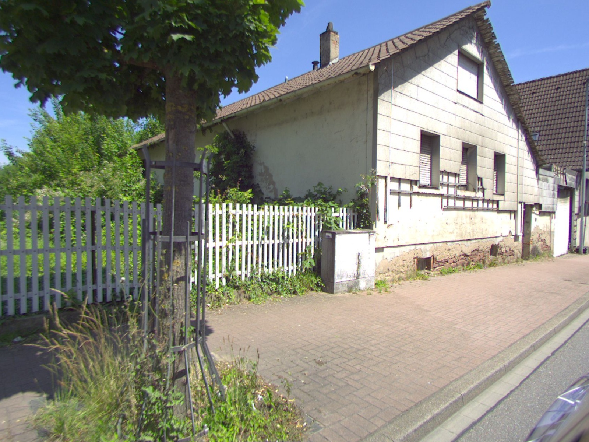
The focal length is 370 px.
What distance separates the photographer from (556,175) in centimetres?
1559

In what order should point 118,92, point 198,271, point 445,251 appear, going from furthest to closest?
point 445,251, point 198,271, point 118,92

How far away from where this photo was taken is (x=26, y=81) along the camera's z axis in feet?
7.80

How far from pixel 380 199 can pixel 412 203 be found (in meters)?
1.16

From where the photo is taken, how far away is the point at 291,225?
6.10 m

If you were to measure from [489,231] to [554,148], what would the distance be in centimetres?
1280

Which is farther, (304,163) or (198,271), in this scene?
(304,163)

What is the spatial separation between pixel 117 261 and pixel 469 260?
28.8 feet

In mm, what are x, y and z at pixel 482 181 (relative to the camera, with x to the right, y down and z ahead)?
(5243, -1082, 10503)

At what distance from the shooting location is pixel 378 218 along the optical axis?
23.6 feet

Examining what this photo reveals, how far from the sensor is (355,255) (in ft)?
21.4

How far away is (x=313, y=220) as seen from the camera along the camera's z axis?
21.6 ft

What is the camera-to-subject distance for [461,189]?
9.69 meters

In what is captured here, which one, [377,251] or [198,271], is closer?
[198,271]

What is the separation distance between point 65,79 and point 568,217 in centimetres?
2120

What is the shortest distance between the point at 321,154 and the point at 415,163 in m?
2.02

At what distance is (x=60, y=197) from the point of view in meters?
3.88

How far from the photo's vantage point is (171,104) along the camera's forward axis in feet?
8.02

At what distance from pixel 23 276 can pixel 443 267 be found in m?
8.51

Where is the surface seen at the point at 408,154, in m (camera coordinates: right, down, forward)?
(2.43, -1.36, 7.90)

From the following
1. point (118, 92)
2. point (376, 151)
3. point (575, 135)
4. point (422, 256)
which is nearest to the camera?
point (118, 92)

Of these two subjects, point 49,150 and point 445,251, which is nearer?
point 445,251

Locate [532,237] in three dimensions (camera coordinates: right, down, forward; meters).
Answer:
(8.64, 0.57, 13.76)
